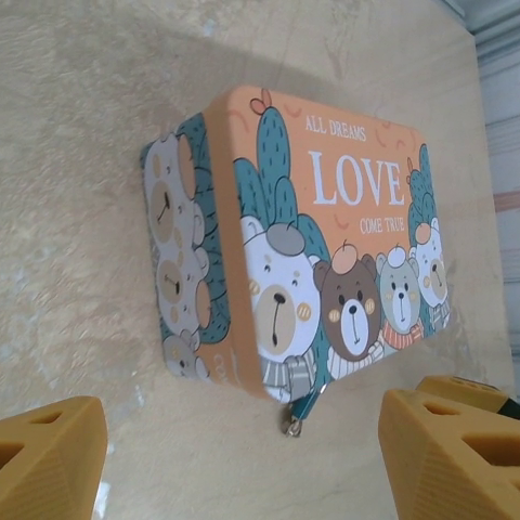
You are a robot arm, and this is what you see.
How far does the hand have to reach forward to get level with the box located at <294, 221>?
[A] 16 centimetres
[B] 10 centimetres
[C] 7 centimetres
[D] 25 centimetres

[B] 10 centimetres

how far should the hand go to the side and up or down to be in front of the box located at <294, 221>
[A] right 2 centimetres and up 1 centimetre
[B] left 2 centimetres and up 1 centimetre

[A] right 2 centimetres and up 1 centimetre

